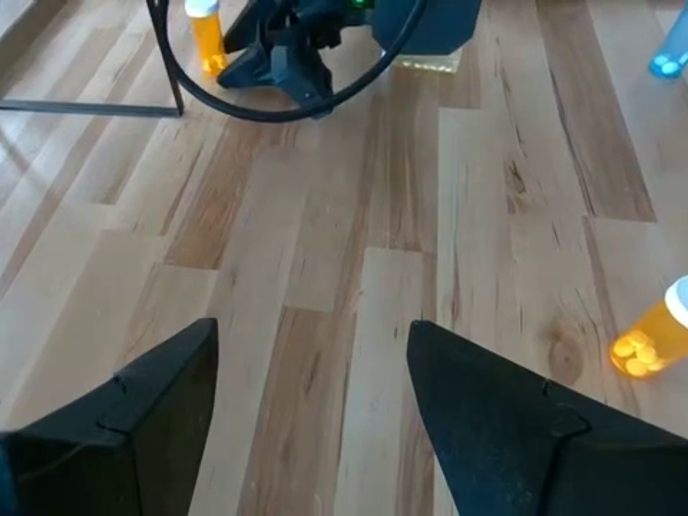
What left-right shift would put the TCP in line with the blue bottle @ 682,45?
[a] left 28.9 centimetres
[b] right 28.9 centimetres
b
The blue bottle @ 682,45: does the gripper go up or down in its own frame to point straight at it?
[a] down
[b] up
b
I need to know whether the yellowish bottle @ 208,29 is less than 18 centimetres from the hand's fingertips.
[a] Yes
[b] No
b
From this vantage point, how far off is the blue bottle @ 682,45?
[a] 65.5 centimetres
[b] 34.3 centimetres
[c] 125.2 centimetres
b
